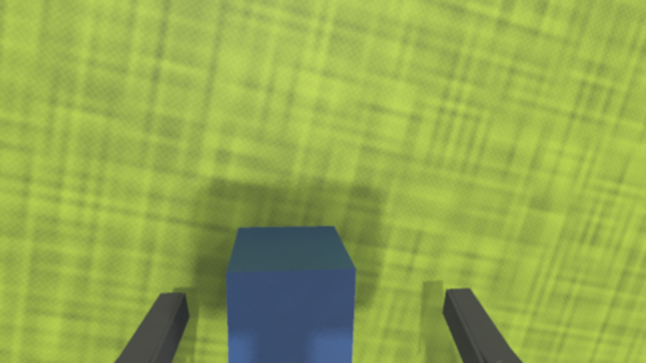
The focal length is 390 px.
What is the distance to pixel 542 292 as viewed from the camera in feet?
0.505

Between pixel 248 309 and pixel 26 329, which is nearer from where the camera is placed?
pixel 248 309

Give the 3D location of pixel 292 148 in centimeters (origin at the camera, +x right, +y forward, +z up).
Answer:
(-1.0, 13.1, 1.1)

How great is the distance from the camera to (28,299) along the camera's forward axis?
0.425ft

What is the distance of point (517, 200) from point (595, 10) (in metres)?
0.070

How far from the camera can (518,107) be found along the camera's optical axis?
0.453 feet

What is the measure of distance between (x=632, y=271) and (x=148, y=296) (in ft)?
0.608

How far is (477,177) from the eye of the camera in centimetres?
14.1

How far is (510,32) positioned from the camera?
0.435 feet

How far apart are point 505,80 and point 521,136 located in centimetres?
2.1

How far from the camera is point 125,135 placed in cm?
12.4

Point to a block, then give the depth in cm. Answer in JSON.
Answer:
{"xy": [290, 296], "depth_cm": 10.1}

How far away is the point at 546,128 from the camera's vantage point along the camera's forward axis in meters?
0.141

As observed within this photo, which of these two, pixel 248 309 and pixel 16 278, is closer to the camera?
pixel 248 309

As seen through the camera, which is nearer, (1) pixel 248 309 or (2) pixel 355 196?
(1) pixel 248 309

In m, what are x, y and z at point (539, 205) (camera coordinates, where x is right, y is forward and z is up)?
(0.081, 0.146, -0.009)

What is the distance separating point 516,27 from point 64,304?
0.178 metres

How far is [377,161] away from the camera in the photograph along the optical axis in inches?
5.33
